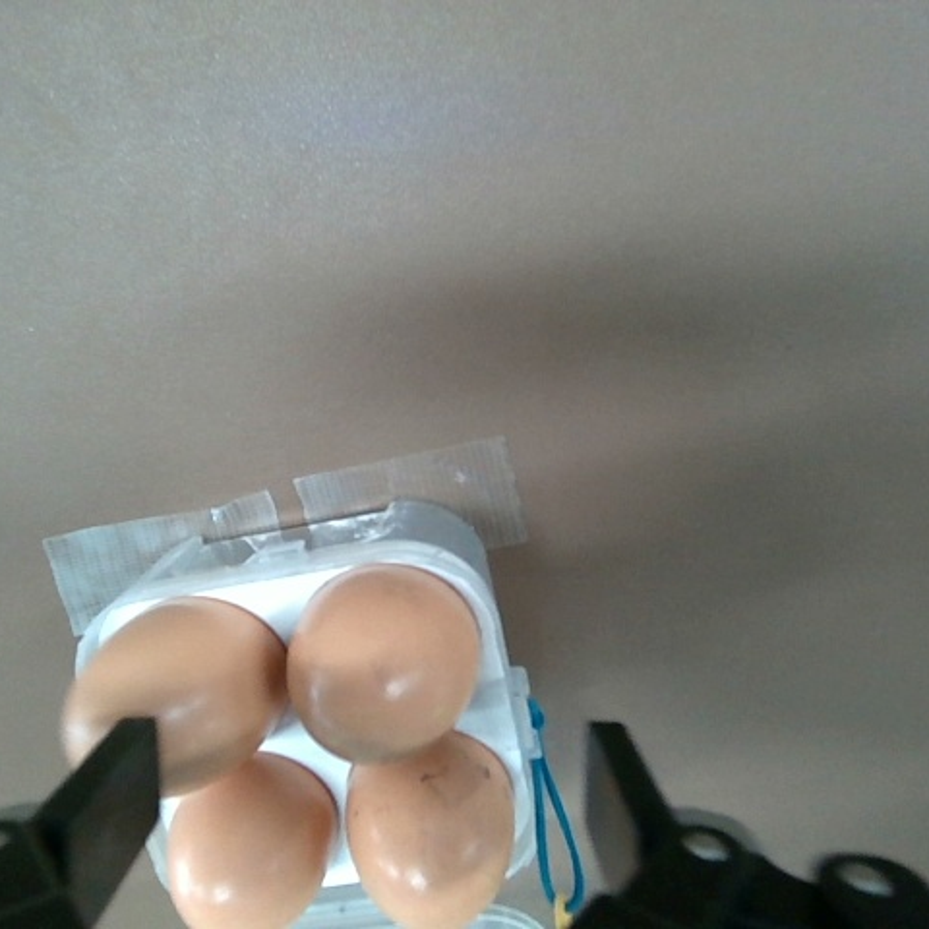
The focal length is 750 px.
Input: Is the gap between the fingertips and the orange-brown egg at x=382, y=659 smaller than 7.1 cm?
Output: yes
